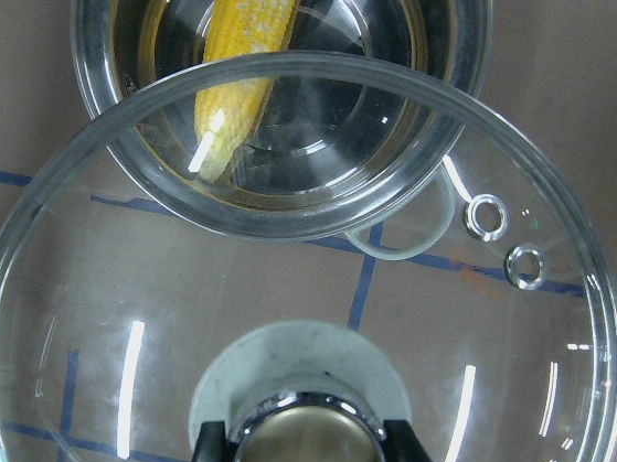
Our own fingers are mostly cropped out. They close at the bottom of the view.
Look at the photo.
sideways and vertical correction to aim the gripper at the corn? (Unit: meters)
0.025 left, 0.188 up
How far must the arm move sideways so the gripper is aligned with the lid at (110, 302)? (Unit: meters)
0.150 left
How far forward until the jaws are level with the corn? (Unit: meters)
0.185
